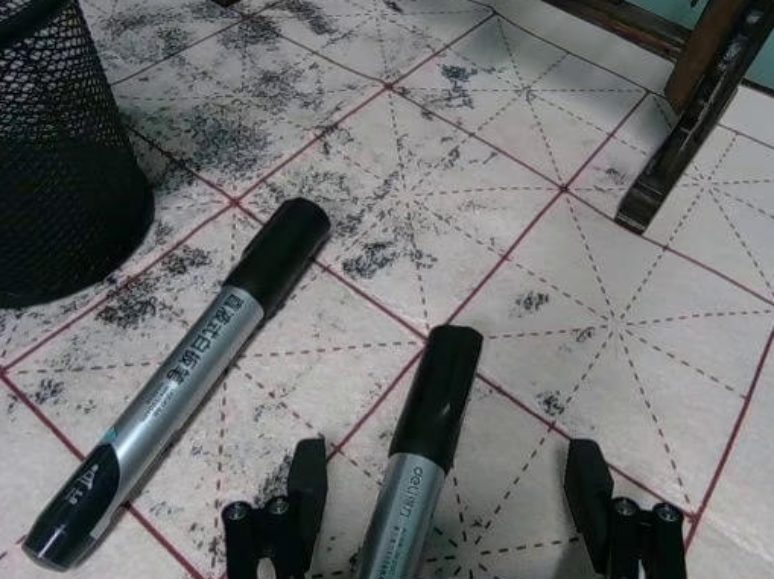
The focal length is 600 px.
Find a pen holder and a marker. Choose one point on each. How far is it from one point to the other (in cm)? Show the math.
Pen holder: pixel (20, 131), depth ≈ 16.1 cm
Marker: pixel (418, 427), depth ≈ 17.4 cm
Offset across the image ≈ 13.7 cm
Depth offset = 17.4 − 16.1 = 1.3 cm
Total distance = √(offset across the image² + depth offset²) = √(13.7² + 1.3²) = 13.8 cm
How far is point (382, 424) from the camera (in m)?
0.19
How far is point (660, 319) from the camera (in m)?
0.22
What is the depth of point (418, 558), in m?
0.16
